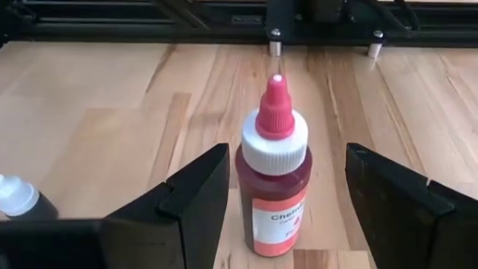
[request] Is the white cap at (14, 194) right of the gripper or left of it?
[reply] left
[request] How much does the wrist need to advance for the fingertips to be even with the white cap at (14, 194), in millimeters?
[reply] 42 mm
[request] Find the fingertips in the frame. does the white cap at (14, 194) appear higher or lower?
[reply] lower
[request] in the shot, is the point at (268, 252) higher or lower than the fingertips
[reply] lower
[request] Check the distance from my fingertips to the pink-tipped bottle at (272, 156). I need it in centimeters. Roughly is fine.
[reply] 1 cm
